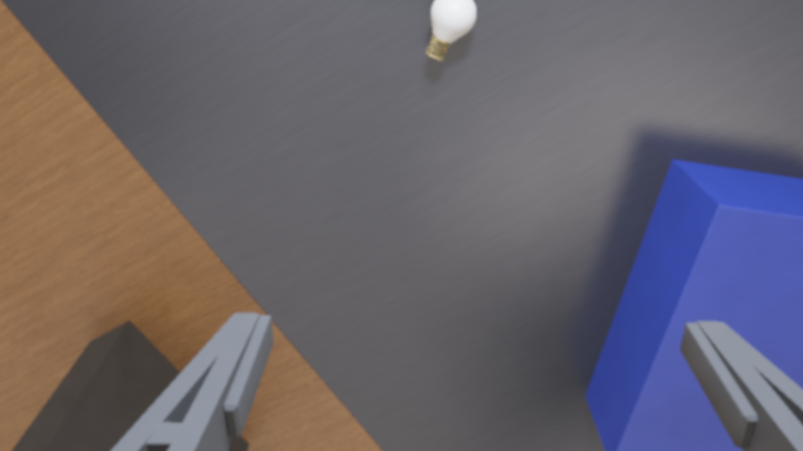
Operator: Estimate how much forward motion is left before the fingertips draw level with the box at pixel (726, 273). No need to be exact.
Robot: ~224 mm
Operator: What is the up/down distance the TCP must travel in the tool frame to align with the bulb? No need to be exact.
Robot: 9 mm up
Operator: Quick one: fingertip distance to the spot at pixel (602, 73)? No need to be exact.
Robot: ~308 mm
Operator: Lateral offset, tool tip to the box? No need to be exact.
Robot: 176 mm to the right
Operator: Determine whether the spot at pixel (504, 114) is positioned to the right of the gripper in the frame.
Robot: Yes
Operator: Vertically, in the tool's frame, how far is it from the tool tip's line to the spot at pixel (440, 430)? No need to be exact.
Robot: 341 mm down
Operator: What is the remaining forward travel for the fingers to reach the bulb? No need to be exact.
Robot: ~259 mm
